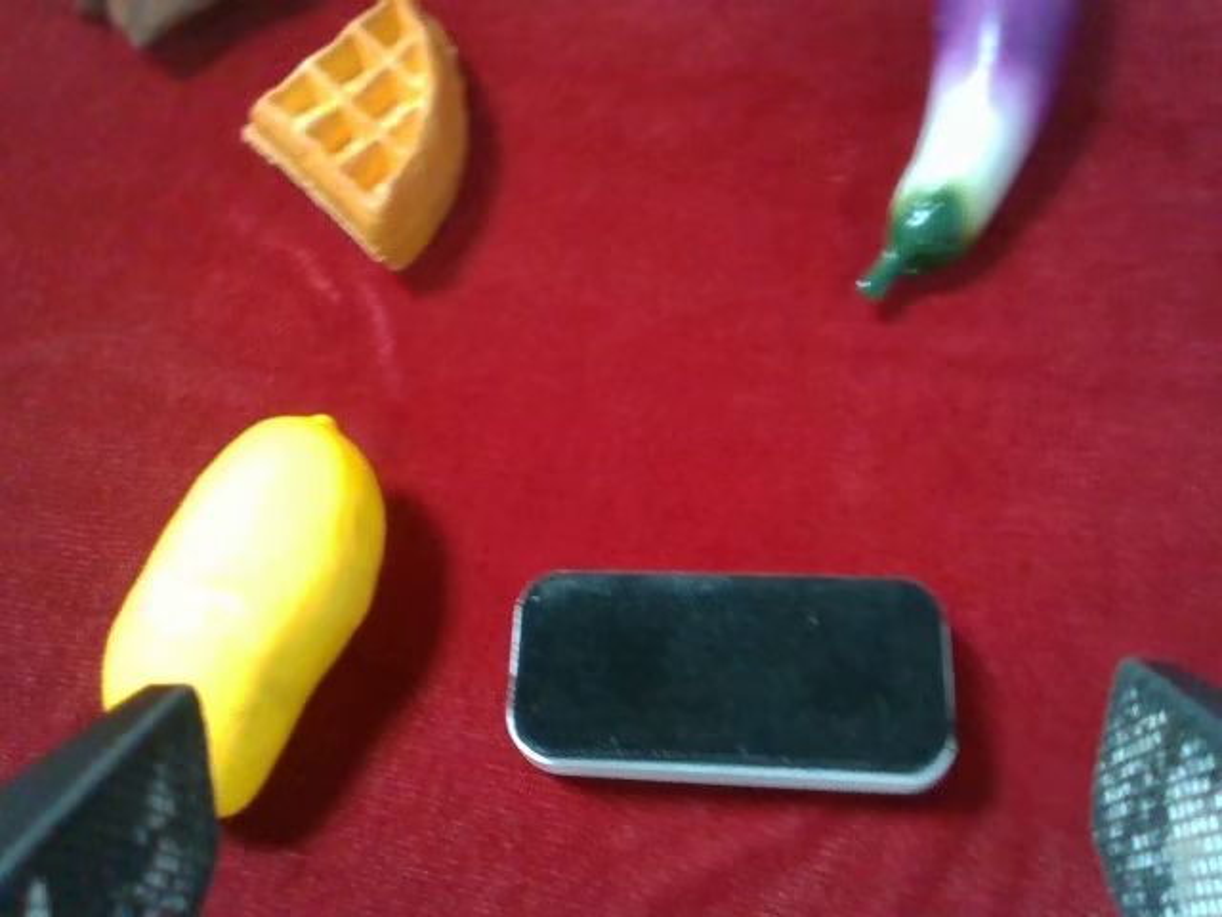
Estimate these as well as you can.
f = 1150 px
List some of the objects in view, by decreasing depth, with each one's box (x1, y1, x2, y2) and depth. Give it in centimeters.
1. toy waffle piece: [242, 0, 468, 269]; 41.0 cm
2. purple toy eggplant: [857, 0, 1081, 300]; 38.9 cm
3. yellow toy mango: [101, 415, 386, 818]; 33.2 cm
4. black rectangular eraser: [508, 571, 957, 793]; 32.6 cm

